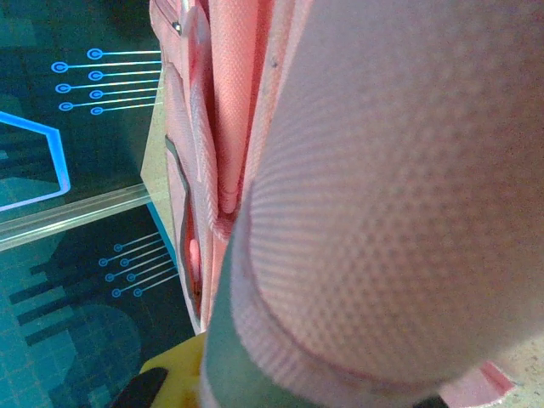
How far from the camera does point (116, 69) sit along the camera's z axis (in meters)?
0.429

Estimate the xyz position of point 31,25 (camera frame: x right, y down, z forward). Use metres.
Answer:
(-0.242, -0.182, 0.330)

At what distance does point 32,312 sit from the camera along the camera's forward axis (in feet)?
2.085

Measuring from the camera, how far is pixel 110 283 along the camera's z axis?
0.709m

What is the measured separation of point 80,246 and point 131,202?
141 millimetres

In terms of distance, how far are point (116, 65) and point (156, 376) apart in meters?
0.458

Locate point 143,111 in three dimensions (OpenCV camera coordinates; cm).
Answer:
(-21.0, -15.4, 53.5)

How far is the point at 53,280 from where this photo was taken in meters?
0.668

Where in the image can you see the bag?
(382, 212)

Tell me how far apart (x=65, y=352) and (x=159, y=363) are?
2.390 ft

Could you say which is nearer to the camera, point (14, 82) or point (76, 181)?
point (14, 82)

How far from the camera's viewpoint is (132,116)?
0.532 meters

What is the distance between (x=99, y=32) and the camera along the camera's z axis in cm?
37.0

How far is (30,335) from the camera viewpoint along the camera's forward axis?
622 millimetres

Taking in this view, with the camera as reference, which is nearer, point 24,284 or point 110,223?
point 24,284

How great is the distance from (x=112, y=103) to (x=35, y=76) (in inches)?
4.25

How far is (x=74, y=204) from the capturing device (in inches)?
27.71

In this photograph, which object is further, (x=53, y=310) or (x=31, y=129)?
(x=53, y=310)
